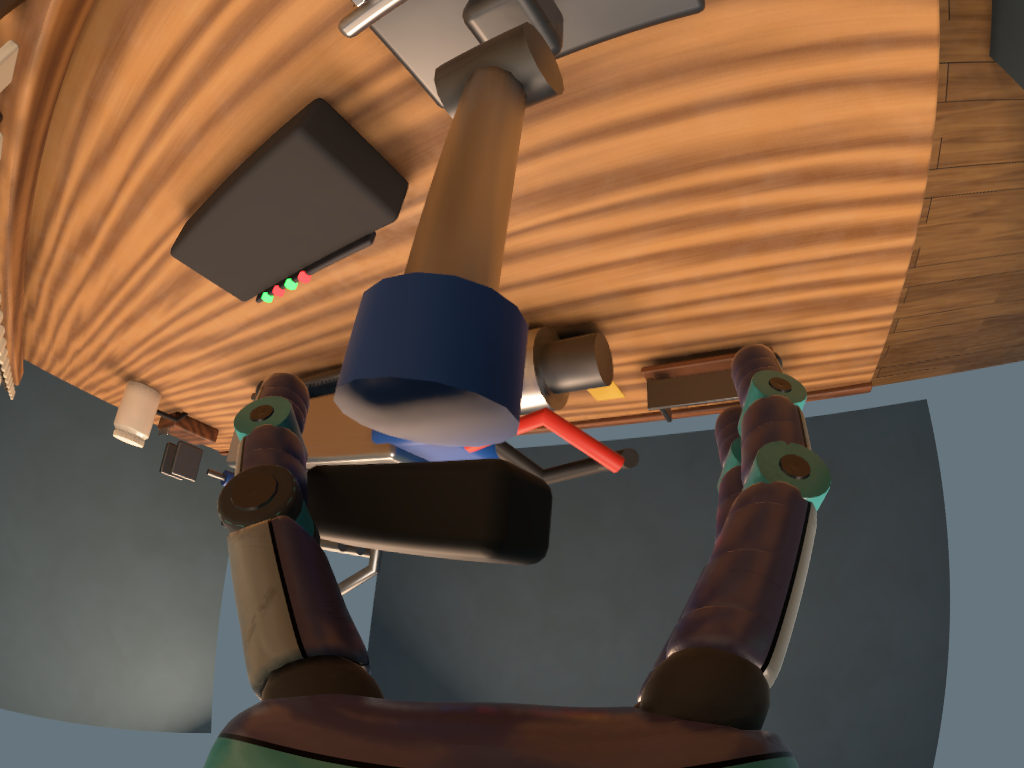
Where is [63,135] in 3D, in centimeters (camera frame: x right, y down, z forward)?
(-57.0, -31.6, 32.2)

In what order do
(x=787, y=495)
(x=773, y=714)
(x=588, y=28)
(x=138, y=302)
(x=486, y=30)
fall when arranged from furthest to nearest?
(x=773, y=714), (x=138, y=302), (x=588, y=28), (x=486, y=30), (x=787, y=495)

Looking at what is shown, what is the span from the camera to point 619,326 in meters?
0.662

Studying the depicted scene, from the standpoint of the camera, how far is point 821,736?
1.749 metres

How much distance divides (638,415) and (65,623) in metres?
3.315

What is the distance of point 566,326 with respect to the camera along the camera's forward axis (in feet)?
2.224

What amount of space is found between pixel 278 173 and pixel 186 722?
3679mm

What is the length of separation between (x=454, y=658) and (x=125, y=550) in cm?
258.6

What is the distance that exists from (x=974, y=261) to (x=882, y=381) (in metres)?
1.128

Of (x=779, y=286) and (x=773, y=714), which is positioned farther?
(x=773, y=714)

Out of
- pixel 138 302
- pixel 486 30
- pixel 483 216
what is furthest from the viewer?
pixel 138 302

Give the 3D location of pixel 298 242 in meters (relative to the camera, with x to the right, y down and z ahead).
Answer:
(-0.234, -0.155, 0.452)

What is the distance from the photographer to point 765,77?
281 mm

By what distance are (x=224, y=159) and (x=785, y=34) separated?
1.837ft

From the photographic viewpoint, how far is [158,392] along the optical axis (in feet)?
3.928

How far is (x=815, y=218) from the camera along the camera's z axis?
40.8cm

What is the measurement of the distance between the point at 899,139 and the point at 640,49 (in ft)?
0.889

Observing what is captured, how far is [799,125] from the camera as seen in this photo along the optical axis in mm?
313

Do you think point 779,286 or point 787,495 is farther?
point 779,286

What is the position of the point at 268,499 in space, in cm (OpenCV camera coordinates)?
(-4.4, 2.1, 7.4)

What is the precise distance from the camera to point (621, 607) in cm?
281.4

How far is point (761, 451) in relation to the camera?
0.072m

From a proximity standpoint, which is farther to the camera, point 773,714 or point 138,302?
point 773,714
